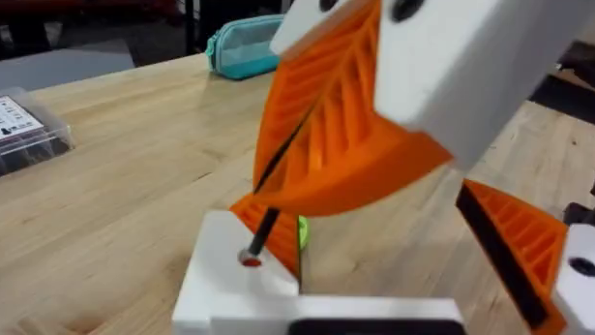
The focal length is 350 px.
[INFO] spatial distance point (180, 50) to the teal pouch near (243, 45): 231.7 centimeters.
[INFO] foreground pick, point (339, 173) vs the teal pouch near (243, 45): Point (339, 173).
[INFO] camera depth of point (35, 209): 35.2 centimeters.
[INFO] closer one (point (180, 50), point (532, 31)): Point (532, 31).
